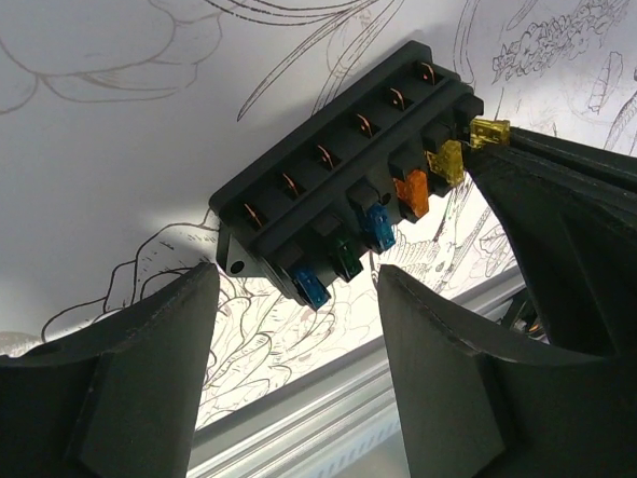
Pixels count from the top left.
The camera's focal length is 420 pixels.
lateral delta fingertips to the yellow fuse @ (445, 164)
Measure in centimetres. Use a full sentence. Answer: The lateral move that lines the hand up with the yellow fuse @ (445, 164) is 5.6 cm to the right.
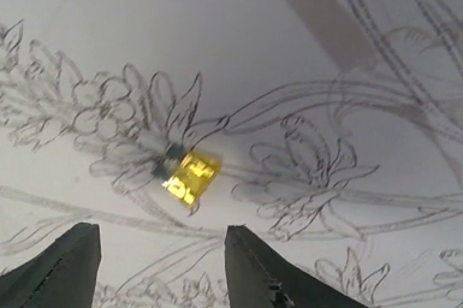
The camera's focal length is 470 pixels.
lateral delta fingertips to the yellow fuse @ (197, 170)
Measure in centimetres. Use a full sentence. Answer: The lateral move that lines the hand up with the yellow fuse @ (197, 170) is 1.6 cm to the right.
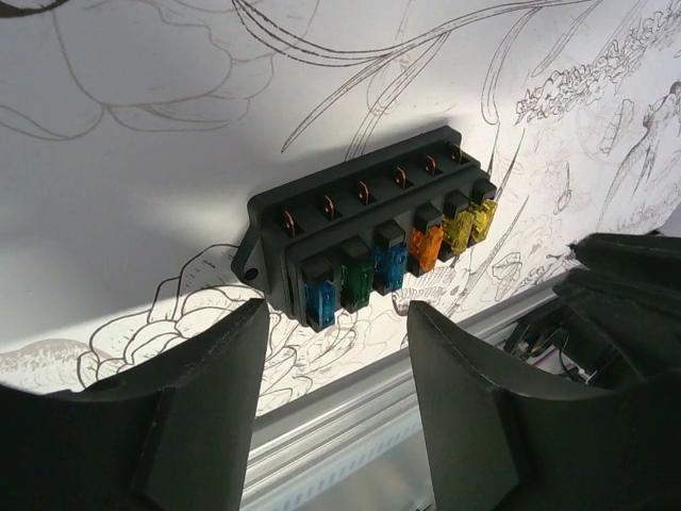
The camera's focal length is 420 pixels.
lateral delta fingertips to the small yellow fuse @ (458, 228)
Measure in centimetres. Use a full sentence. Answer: The lateral move that lines the hand up with the small yellow fuse @ (458, 228) is 5.1 cm to the right.
